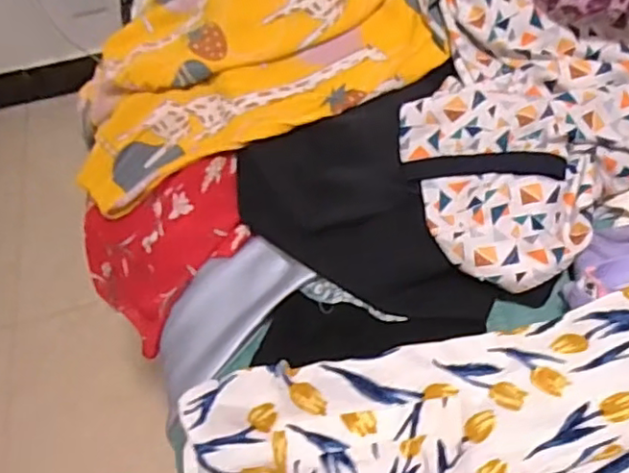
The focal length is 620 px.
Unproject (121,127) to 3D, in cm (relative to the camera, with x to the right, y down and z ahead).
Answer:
(-21.5, -12.1, 72.2)

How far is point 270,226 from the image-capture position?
630 millimetres

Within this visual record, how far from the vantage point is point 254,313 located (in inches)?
24.16

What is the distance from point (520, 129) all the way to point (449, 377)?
233 mm

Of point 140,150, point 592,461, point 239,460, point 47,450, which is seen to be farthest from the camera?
point 47,450

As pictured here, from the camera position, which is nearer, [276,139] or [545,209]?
[545,209]

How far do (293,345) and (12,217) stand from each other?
3.616 ft

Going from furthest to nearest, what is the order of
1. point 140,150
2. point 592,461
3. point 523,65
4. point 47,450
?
point 47,450 → point 140,150 → point 523,65 → point 592,461

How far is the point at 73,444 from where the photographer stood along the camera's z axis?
1.139 m

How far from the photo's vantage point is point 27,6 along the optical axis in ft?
4.620

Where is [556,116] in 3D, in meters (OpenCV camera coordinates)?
(0.223, -0.110, 0.562)

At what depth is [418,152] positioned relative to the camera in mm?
587

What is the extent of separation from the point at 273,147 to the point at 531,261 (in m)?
0.273

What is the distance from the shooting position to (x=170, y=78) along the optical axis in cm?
70.7

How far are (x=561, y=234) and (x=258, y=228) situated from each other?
0.293m

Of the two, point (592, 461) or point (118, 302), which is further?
point (118, 302)

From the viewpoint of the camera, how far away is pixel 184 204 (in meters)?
0.682

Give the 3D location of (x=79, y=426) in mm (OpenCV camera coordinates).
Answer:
(-425, 346, 1160)

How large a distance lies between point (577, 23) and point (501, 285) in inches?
11.17

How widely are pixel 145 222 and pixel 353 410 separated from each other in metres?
0.330

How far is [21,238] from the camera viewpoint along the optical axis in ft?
4.620

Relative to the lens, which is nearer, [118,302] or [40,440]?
[118,302]

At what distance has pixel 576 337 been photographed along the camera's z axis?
0.497 m
